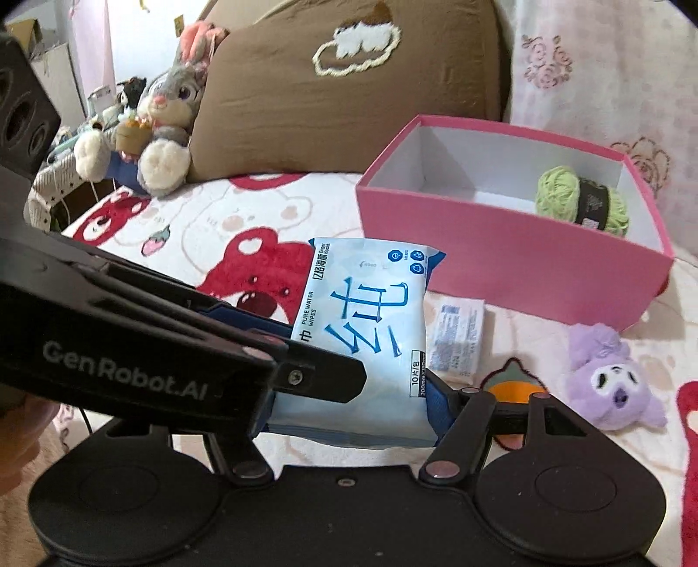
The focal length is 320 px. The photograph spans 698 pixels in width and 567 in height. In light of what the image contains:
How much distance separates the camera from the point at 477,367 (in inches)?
9.45

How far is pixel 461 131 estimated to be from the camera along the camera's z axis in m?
0.356

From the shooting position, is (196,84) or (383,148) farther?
(196,84)

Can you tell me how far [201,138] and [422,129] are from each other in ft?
1.487

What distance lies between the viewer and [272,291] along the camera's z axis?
0.354 metres

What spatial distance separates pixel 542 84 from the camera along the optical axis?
27.5 centimetres

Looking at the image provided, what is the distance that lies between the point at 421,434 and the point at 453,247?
18.8 cm

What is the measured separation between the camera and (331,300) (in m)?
0.150

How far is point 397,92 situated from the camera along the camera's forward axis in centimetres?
36.6

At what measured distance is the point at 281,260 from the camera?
392 millimetres

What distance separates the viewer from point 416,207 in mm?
249

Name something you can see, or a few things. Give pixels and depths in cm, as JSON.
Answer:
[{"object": "purple plush", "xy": [611, 380], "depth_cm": 18.0}, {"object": "box", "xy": [515, 262], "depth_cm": 24.1}, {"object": "pack", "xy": [367, 332], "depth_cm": 14.0}, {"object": "brown pillow", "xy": [349, 87], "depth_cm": 39.5}, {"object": "small white tissue packet", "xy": [456, 336], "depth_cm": 25.9}, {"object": "orange toy", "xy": [515, 391], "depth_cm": 20.6}]

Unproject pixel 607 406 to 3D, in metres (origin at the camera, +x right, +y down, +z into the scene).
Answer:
(0.190, 0.076, 0.171)

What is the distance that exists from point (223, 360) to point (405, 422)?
0.249ft

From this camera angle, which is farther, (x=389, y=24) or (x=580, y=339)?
(x=389, y=24)

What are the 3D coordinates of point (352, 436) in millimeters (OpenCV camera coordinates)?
(2, 53, 121)

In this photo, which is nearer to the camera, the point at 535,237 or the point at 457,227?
the point at 535,237

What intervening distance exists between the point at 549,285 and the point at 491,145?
8.52 inches
